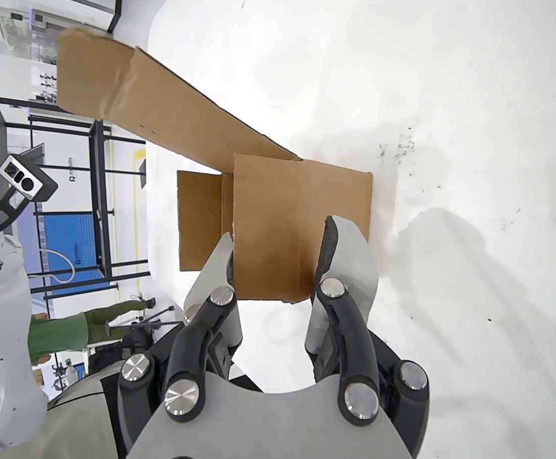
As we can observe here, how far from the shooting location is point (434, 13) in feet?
0.446

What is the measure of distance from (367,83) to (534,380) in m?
0.209

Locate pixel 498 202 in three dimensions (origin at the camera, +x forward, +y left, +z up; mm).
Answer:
(122, -118, 14)

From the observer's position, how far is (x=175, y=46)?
1.370 feet

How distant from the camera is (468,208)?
0.132 meters

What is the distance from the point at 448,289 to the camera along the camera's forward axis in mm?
142

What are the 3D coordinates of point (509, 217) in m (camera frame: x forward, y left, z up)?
(0.118, -0.122, 0.006)

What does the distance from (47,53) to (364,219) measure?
501.6cm

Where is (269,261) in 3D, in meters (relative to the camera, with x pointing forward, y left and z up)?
(0.109, 0.004, -0.014)

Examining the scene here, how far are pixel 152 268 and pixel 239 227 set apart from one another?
0.549 metres

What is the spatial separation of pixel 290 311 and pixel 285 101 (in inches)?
8.20

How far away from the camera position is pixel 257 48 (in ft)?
0.854

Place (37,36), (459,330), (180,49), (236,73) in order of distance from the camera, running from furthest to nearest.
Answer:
(37,36)
(180,49)
(236,73)
(459,330)

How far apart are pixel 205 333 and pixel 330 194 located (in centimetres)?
9.3

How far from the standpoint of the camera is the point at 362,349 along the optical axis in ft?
0.218

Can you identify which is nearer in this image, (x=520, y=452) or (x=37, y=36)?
(x=520, y=452)

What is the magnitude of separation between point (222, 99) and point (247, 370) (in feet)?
1.157

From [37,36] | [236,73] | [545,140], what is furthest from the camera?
[37,36]

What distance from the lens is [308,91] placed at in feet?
0.701

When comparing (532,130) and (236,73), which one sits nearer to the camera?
(532,130)

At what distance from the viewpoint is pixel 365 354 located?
0.065 metres

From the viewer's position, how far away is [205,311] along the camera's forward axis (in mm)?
81

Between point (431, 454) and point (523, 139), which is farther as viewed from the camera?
point (431, 454)
